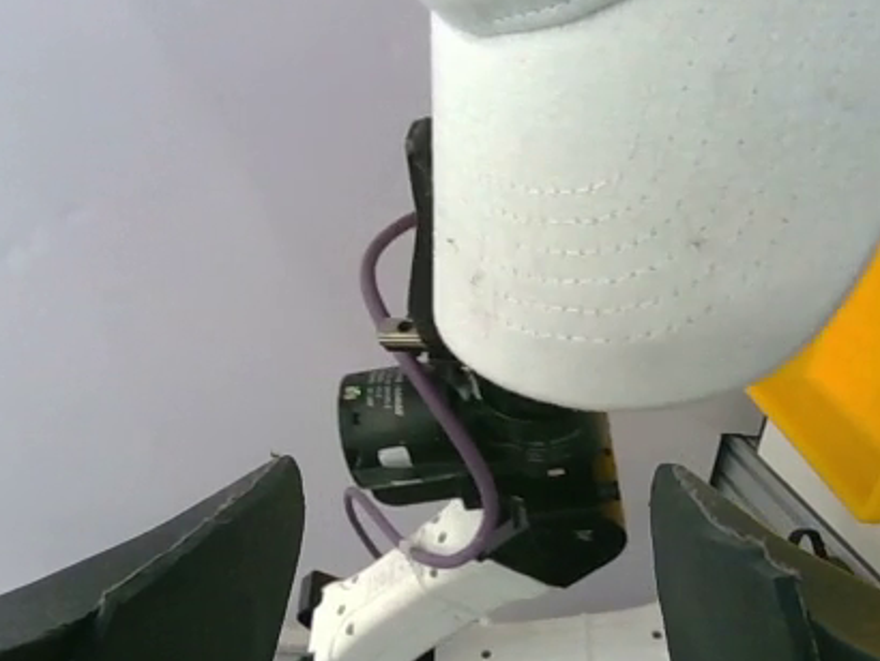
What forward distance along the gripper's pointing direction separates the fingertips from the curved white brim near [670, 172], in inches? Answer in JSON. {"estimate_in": 1.7}
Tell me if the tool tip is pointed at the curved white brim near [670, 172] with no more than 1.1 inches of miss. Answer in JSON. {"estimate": false}
